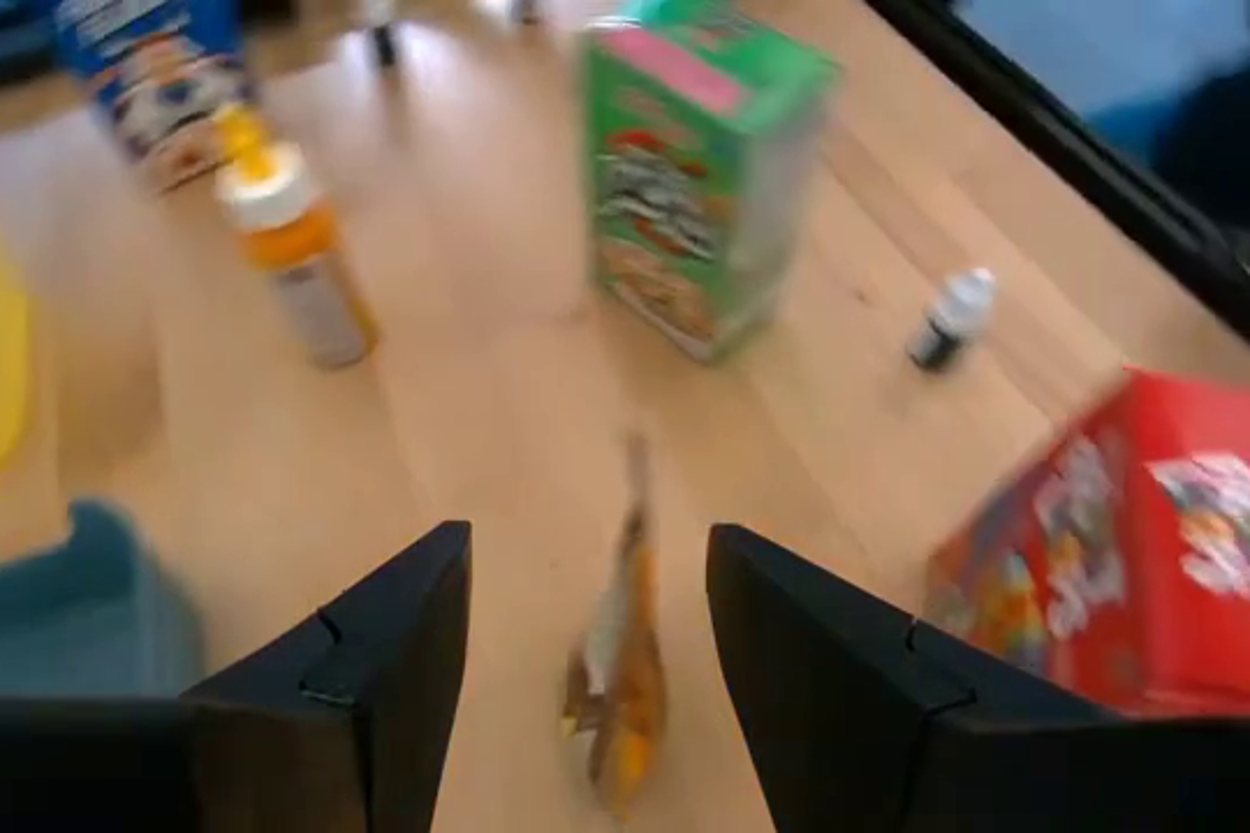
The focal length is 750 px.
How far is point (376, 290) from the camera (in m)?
0.349
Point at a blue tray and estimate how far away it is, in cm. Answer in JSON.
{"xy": [72, 625], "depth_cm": 27.5}
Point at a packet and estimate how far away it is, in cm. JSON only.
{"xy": [149, 49], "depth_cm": 34.4}
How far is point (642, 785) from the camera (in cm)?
23.5
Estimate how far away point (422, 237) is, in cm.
36.3
